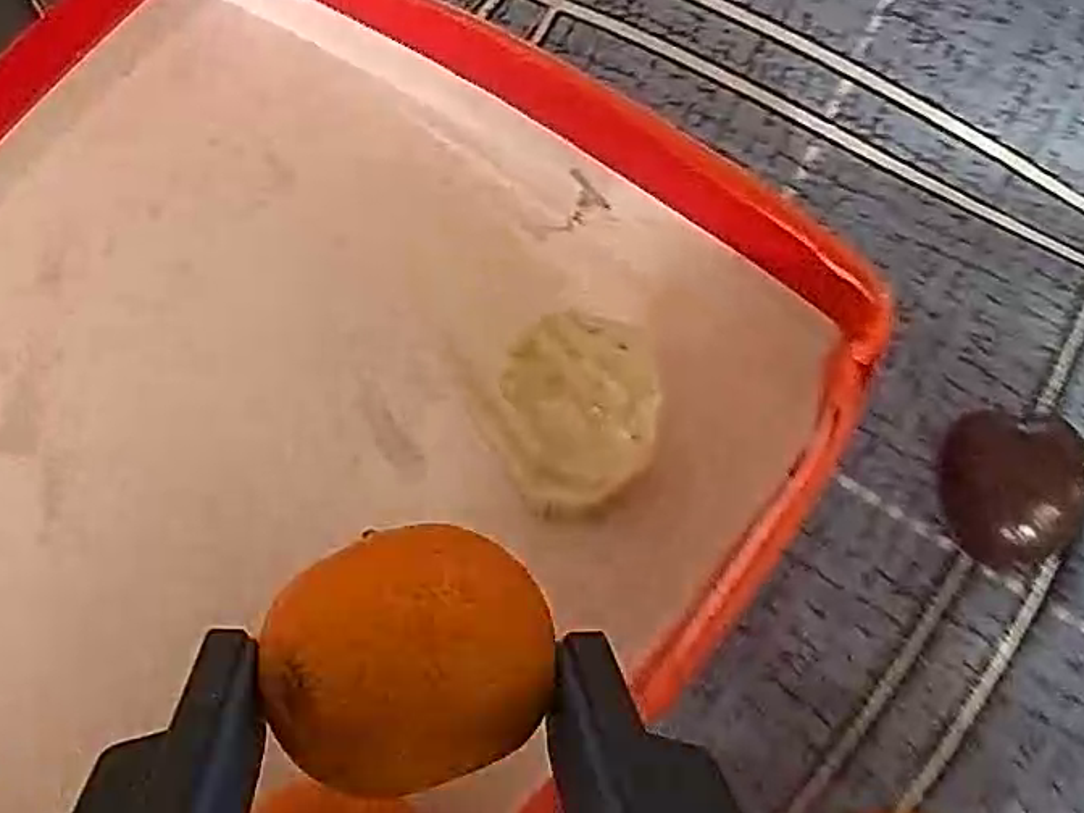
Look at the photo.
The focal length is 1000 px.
How wide should I open the fingers to get around the orange at 404,658 in centimetres?
=> 3.4
which one is more distant the tray at 162,323 or the orange at 404,658
=> tray
Distance, the orange at 404,658 to the tray at 162,323 in centimetres?
=> 12.9
